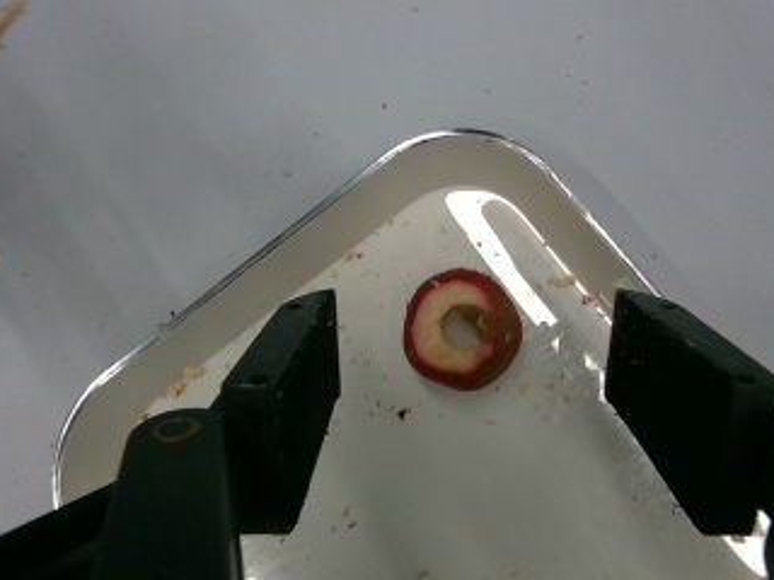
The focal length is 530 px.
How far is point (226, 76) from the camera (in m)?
0.165
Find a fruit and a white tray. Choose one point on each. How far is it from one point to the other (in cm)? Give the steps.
Fruit: pixel (460, 325), depth ≈ 12.4 cm
White tray: pixel (494, 482), depth ≈ 13.4 cm
Gap across the image ≈ 4.2 cm
Depth gap = 13.4 - 12.4 = 1.0 cm
Total distance = √(gap across the image² + depth gap²) = √(4.2² + 1.0²) = 4.3 cm
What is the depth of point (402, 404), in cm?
13.9
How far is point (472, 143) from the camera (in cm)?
13.2
